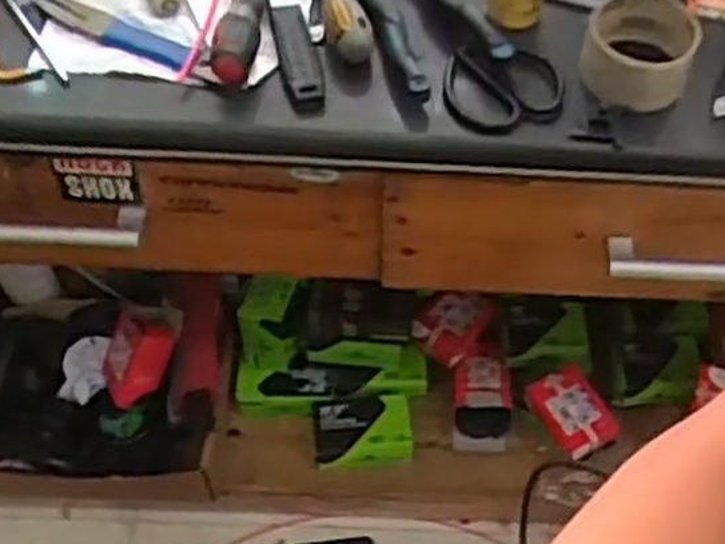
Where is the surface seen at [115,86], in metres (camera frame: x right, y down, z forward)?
(-0.178, -0.134, 0.765)

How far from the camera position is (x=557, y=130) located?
75.6 centimetres

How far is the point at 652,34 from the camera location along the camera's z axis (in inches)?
32.33

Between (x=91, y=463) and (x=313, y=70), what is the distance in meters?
0.726

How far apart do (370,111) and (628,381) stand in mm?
780

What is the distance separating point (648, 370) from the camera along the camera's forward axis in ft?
4.561

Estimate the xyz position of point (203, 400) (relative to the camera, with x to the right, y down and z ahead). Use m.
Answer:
(-0.203, 0.165, 1.331)

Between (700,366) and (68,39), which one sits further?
(700,366)

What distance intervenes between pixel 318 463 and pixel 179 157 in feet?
2.325

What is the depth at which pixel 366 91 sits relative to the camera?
76.0cm

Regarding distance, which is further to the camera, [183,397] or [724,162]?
[183,397]

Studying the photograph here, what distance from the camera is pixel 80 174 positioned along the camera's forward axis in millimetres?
819

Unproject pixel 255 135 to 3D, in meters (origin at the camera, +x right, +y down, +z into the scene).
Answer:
(-0.076, -0.097, 0.746)

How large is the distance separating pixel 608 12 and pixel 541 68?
7.5 centimetres

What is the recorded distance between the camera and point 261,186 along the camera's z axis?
2.709 ft

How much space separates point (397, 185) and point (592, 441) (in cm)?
67.3

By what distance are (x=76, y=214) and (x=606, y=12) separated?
459mm

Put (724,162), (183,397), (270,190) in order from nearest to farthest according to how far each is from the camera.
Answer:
(724,162) → (270,190) → (183,397)

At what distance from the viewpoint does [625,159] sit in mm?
759

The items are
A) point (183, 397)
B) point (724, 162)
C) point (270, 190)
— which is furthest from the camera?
point (183, 397)

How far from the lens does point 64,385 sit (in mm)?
1417

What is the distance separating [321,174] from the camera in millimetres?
793

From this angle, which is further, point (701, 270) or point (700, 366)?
point (700, 366)
